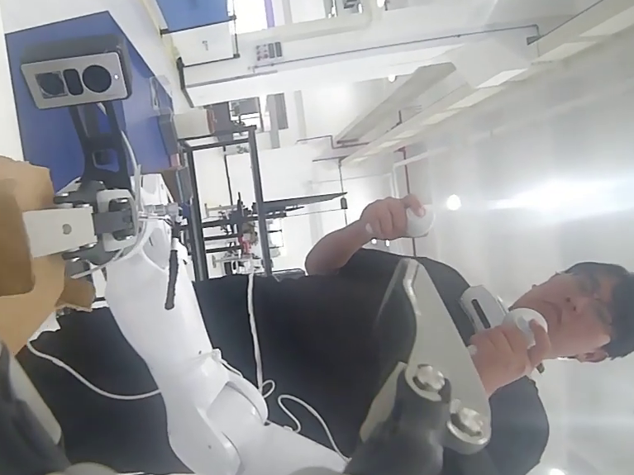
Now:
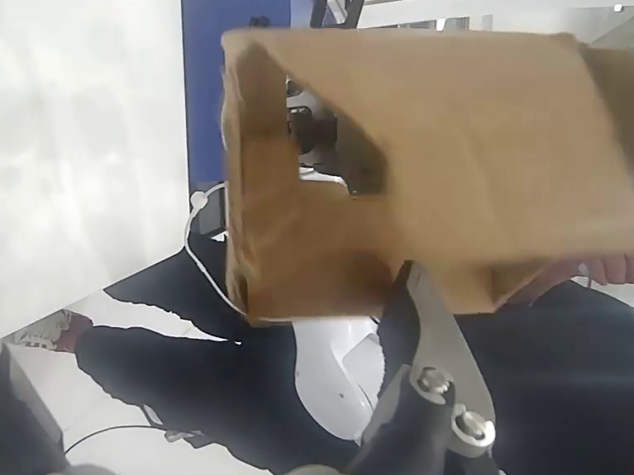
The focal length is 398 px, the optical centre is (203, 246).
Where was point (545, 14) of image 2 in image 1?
[339, 88]
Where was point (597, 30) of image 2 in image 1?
[379, 97]
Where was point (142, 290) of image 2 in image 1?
hidden
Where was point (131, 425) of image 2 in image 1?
out of view
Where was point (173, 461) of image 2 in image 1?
out of view
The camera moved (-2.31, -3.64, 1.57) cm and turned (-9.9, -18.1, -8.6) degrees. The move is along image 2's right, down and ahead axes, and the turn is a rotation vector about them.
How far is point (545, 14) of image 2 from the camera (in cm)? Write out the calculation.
Same point in image 1: (339, 88)
Lens distortion: too large to triangulate
Depth ≈ 507.6 cm
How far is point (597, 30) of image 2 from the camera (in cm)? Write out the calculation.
Same point in image 1: (379, 97)
Lens distortion: too large to triangulate
Depth ≈ 492.3 cm
